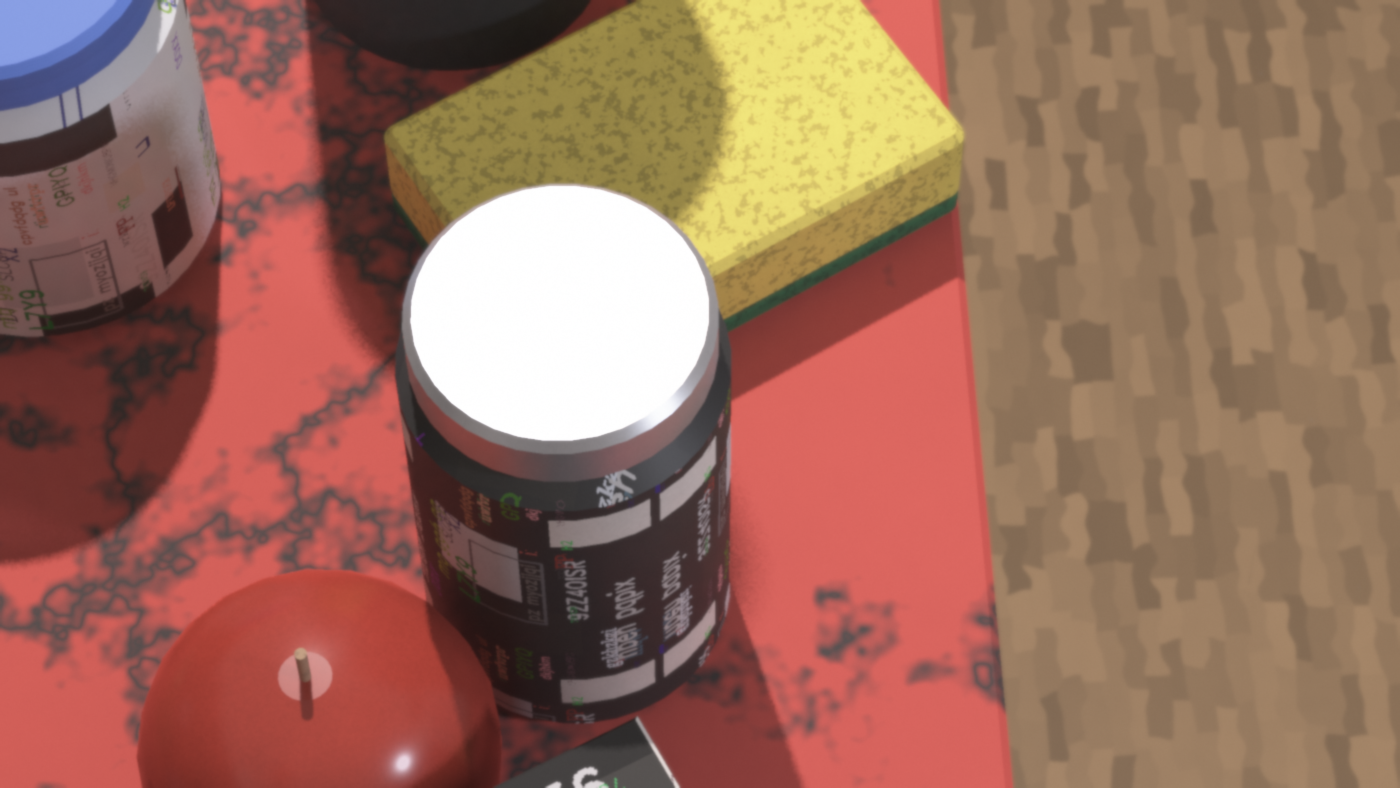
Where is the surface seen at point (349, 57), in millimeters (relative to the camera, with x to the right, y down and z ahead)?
(-85, -82, 923)

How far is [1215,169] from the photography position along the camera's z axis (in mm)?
1887

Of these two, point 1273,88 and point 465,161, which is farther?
point 1273,88

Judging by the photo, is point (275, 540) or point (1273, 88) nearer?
point (275, 540)

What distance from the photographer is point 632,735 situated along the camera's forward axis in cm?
75.4

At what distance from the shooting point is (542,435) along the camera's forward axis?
28.67 inches

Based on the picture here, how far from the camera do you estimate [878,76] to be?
88.2 centimetres

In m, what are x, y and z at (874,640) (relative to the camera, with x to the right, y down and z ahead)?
(0.039, 0.055, 0.843)

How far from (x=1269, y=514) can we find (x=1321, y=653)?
0.07 m

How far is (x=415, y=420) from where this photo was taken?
751 millimetres

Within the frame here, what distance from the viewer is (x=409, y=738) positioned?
0.76 meters

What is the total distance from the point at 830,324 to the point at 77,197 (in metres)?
0.18

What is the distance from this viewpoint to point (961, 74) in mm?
1916

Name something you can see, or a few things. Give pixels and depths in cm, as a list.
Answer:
- sponge (705, 137): 87.3 cm

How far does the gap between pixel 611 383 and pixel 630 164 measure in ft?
0.47

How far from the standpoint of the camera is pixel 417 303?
74.3cm

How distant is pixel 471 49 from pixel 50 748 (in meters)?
0.20

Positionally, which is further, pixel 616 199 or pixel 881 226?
pixel 881 226
